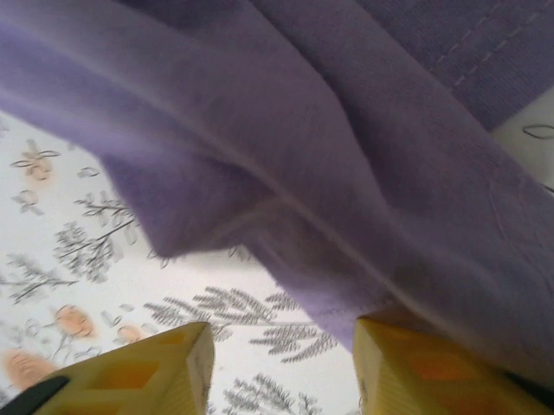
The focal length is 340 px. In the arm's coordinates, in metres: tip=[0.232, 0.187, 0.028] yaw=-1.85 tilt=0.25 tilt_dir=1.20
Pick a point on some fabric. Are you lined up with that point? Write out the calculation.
Fabric: at (286, 131)
Spot straight below the gripper: (294, 303)
Offset right in the picture ≈ 0.000 m
Offset up in the picture ≈ 0.055 m
Picture right, in the arm's axes = (cos(yaw), sin(yaw)) = (cos(-1.85), sin(-1.85)) = (-0.276, -0.961)
Picture up, in the arm's axes = (-sin(yaw), cos(yaw)) = (0.961, -0.276)
Move = offset right × picture right + offset up × picture up = 0.000 × (-0.276, -0.961) + 0.055 × (0.961, -0.276) = (0.053, -0.015) m
New position = tip + move = (0.232, 0.187) + (0.053, -0.015) = (0.285, 0.172) m
Distance to move = √(0.053² + (-0.015)²) = 0.055 m
Lined up (within 0.02 m)? 0.055 ≥ 0.02, so no
